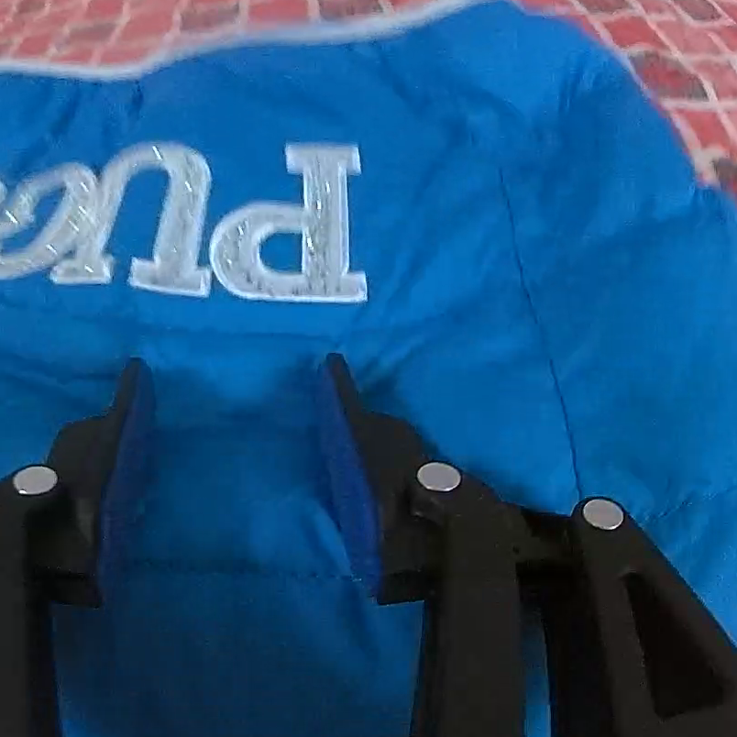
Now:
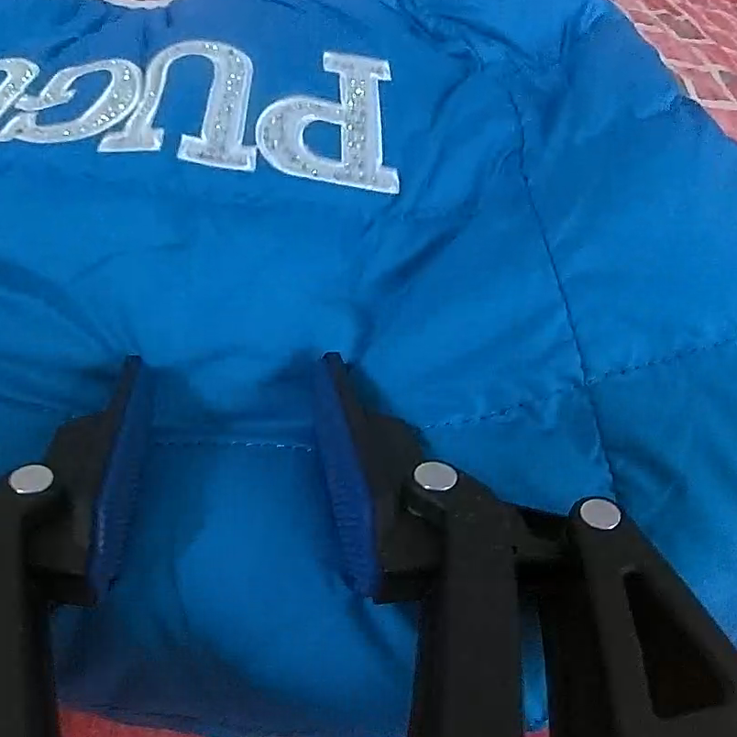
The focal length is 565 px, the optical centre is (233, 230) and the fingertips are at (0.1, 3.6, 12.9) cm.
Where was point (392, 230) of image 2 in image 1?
[365, 342]
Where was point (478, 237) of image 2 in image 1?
[466, 351]
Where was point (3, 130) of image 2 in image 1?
out of view
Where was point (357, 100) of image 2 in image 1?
[321, 200]
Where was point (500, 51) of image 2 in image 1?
[492, 116]
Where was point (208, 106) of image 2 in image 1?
[162, 224]
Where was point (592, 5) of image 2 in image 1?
[594, 58]
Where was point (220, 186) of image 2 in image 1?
[174, 312]
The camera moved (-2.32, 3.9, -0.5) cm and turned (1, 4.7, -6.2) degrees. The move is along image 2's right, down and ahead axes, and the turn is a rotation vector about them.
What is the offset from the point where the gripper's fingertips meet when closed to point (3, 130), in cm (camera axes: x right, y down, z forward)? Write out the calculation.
In image 1: out of view, so can't triangulate
Depth by eye ≈ 15.7 cm
Right of the camera ≈ -6.9 cm
Down from the camera ≈ -3.0 cm
From the fingertips = (right, down, depth) - fingertips = (-6.9, -3.0, 15.7) - (0.1, 3.6, 12.9) = (-7.0, -6.6, 2.8) cm
Between the fingers? no
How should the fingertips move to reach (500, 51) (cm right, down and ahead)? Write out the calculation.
In image 1: (492, 116)
Lens distortion: too large to triangulate
Depth by eye ≈ 18.0 cm
Right of the camera ≈ 9.6 cm
Down from the camera ≈ -6.5 cm
From the fingertips = (right, down, depth) - fingertips = (9.6, -6.5, 18.0) - (0.1, 3.6, 12.9) = (9.5, -10.1, 5.1) cm
Between the fingers? no
